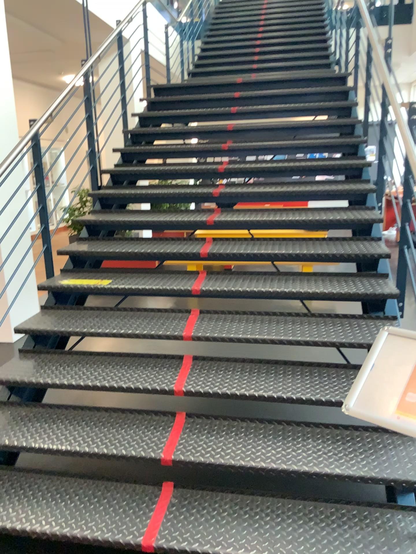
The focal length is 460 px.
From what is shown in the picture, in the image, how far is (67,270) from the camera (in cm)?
322

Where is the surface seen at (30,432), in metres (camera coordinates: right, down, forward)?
(-0.83, 0.77, 2.17)

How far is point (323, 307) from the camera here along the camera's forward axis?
259 centimetres

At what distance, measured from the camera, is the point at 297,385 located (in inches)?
87.8

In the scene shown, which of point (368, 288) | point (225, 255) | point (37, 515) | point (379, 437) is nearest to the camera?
point (37, 515)

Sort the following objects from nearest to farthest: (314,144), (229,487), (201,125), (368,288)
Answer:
(229,487), (368,288), (314,144), (201,125)

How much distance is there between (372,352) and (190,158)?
299cm

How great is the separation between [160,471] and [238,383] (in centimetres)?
56

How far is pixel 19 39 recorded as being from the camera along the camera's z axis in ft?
15.4

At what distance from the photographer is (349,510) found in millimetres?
1902

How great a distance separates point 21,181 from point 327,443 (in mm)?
3323

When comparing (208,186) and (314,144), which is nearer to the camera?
(208,186)

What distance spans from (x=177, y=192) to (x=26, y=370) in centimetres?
170

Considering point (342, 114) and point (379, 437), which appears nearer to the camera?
point (379, 437)

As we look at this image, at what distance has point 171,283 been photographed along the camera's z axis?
290cm

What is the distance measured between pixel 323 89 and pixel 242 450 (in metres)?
3.49

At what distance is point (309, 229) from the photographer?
2969 mm

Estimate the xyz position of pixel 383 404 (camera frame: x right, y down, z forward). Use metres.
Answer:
(0.46, 0.35, 1.20)

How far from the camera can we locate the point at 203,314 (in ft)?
8.67

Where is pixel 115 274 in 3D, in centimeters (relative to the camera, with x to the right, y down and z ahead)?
(-61, 3, 305)

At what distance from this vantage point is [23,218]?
4156 millimetres

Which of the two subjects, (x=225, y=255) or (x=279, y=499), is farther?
(x=225, y=255)

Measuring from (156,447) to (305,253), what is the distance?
4.84ft
